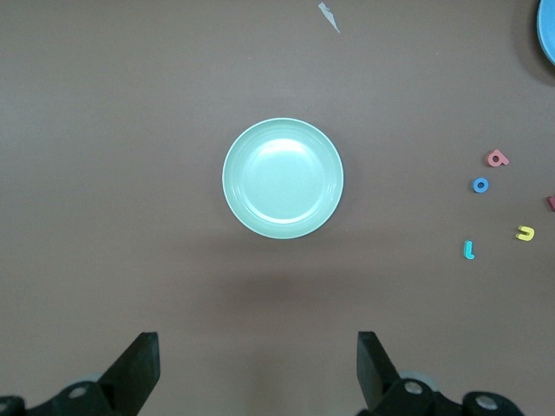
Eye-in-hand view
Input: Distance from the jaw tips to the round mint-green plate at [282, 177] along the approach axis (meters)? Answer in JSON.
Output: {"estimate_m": 0.413}
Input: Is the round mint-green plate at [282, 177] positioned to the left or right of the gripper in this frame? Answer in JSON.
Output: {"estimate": "right"}
